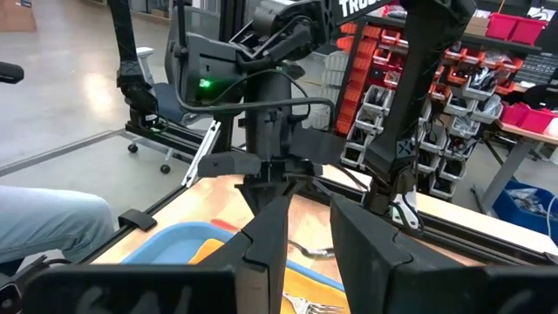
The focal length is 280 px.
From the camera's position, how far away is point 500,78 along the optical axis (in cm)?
171.0

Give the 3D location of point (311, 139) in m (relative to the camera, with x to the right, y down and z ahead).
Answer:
(0.033, -0.021, 0.300)

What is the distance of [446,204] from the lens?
2.148 feet

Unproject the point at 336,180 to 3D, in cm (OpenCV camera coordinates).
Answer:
(13.3, 5.1, 67.6)

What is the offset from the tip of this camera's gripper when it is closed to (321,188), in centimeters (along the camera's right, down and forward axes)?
(7.4, 4.4, 47.6)

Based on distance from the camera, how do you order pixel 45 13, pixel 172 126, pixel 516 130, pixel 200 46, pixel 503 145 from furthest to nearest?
pixel 45 13, pixel 503 145, pixel 516 130, pixel 172 126, pixel 200 46

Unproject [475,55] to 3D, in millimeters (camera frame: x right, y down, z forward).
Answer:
(1218, -645, 1733)

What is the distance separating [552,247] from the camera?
1.887ft

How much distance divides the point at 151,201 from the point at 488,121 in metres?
2.16

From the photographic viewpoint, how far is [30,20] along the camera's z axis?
13.957 feet

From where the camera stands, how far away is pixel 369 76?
2.17 meters

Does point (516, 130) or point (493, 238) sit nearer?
point (493, 238)

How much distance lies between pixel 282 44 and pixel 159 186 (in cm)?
177.0

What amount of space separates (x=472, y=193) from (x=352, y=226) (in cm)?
297.5

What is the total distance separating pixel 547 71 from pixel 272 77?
480.9 centimetres

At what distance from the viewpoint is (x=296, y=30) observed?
0.956 feet

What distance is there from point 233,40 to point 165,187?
5.480 feet

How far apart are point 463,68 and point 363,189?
1657 mm

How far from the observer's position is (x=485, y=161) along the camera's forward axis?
316.7 centimetres

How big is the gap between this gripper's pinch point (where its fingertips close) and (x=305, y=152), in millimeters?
196

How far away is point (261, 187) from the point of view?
0.997ft

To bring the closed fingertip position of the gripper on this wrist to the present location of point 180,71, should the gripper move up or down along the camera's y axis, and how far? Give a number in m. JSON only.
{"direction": "up", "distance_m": 0.106}

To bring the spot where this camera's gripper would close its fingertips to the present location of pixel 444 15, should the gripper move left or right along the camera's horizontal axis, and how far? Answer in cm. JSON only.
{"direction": "right", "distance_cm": 20.9}

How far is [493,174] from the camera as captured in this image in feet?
9.55

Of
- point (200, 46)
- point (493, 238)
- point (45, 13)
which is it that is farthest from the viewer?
point (45, 13)

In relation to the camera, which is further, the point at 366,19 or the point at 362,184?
the point at 366,19
